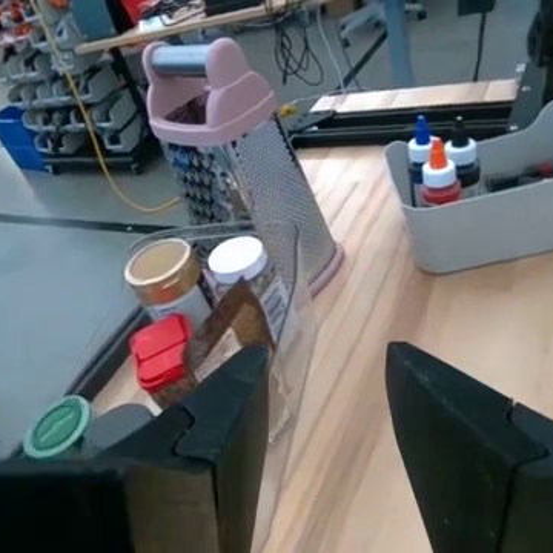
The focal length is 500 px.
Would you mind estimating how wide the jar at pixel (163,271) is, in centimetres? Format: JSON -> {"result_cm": 5}
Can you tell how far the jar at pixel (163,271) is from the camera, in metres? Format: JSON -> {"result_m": 0.40}
